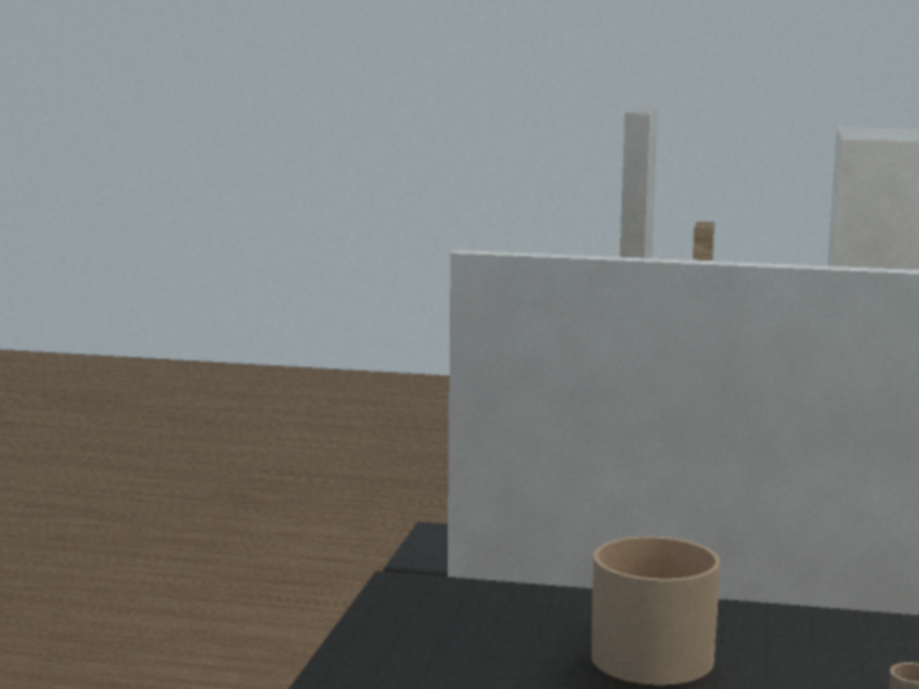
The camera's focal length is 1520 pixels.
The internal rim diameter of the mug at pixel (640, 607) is 85 mm.
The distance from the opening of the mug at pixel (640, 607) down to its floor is 72 mm.
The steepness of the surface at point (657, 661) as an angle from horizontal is 89°.
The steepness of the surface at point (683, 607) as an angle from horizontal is 89°.
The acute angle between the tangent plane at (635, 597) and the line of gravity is 0°.
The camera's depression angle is 12°.
